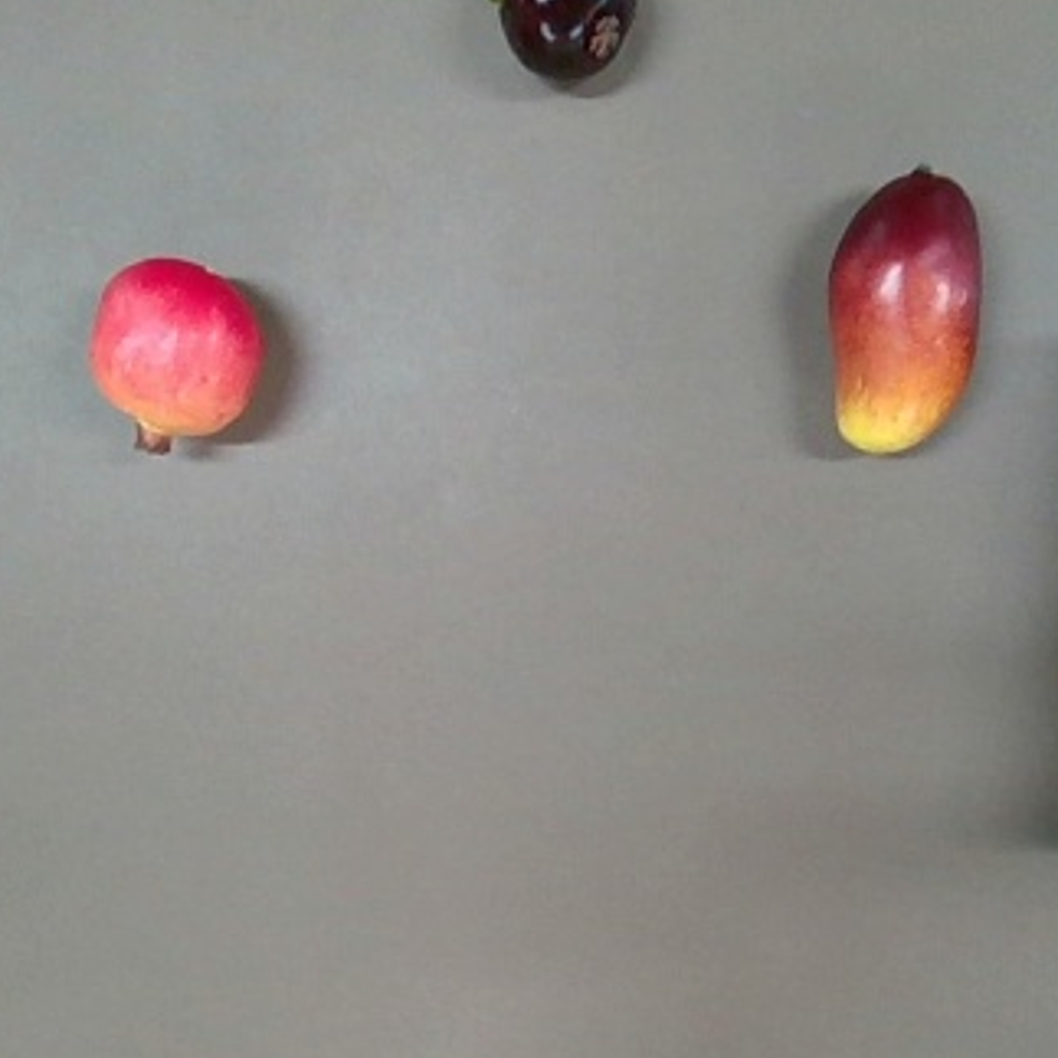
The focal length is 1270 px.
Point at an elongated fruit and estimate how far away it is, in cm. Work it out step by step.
Location: (905, 270)
Edges: (905, 175), (905, 450)
Size in pixels = 450 - 175 = 275 px
True size ~ 11.9 cm
Depth = focal length * true size / size in pixels = 1270 * 11.9 / 275 = 55.0 cm
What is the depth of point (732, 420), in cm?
61.3
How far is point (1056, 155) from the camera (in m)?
0.59
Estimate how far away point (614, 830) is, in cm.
65.0
